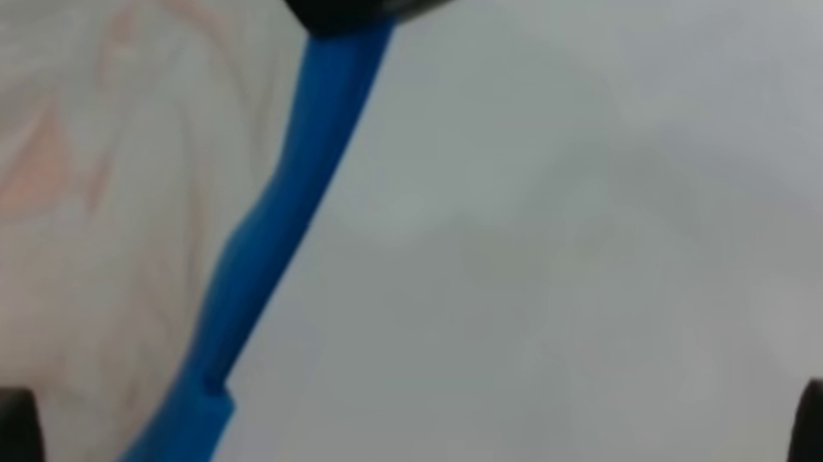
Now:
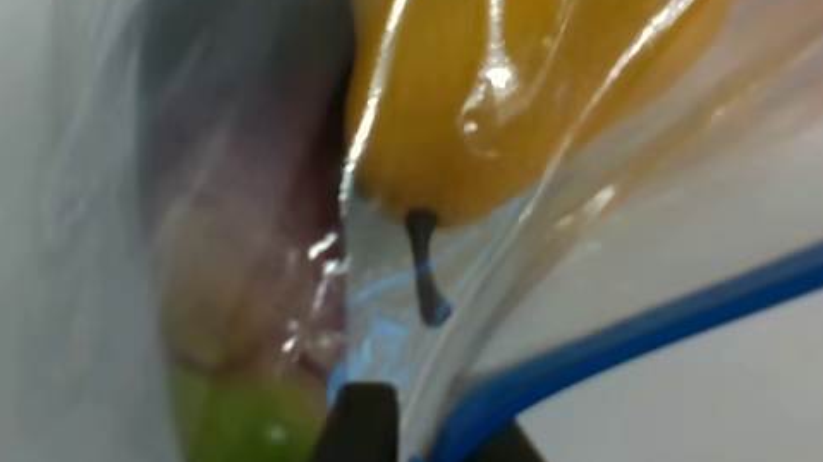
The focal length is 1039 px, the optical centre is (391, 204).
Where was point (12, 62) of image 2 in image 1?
out of view
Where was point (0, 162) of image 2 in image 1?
out of view
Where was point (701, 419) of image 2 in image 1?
out of view
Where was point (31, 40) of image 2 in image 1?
out of view
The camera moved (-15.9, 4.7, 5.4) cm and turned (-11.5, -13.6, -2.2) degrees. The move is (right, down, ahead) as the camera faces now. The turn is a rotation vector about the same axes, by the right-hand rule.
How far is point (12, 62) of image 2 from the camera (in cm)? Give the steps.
Same point in image 1: out of view, so can't triangulate
Estimated depth ≈ 26.4 cm
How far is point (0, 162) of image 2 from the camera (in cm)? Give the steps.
Same point in image 1: out of view, so can't triangulate
Estimated depth ≈ 25.4 cm
